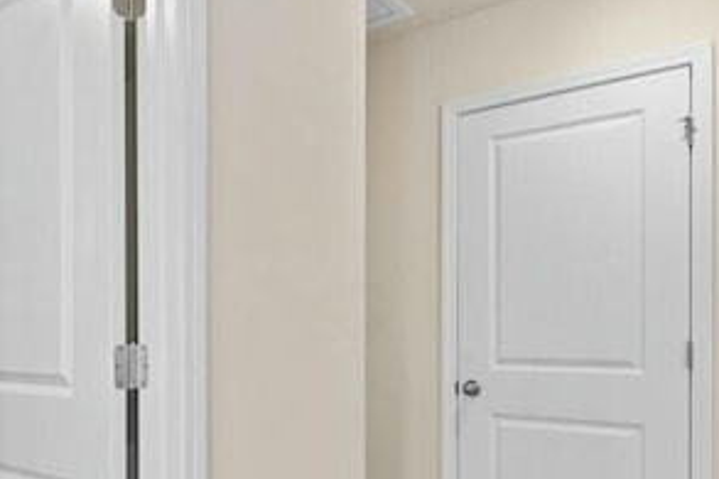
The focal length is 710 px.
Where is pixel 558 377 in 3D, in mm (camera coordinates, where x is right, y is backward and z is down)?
(721, -2690, 520)

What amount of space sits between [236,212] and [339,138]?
18.9 inches

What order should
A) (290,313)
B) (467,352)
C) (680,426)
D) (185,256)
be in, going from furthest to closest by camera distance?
(467,352) → (680,426) → (290,313) → (185,256)

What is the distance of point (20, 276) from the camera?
150cm

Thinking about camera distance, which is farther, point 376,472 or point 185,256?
point 376,472

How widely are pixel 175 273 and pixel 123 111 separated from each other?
34 centimetres

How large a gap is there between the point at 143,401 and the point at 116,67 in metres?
0.65

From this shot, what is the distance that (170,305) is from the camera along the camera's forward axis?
130cm

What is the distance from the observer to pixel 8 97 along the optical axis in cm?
159

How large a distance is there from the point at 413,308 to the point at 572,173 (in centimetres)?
80

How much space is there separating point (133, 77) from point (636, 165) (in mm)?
1846

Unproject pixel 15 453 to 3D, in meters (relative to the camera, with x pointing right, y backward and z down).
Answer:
(-0.76, -1.45, 0.47)

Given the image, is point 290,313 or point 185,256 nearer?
point 185,256

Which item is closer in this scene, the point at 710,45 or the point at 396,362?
the point at 710,45

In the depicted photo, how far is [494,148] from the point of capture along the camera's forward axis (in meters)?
2.93

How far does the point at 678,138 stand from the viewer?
2576 millimetres

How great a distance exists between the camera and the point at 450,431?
2860 mm

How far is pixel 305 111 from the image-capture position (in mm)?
1735

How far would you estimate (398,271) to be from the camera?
3105 mm

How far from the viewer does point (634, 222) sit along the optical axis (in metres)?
2.63

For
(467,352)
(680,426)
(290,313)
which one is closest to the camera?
(290,313)

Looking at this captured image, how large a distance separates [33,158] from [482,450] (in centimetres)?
202

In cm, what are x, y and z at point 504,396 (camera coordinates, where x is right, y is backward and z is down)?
(55, -278, 62)
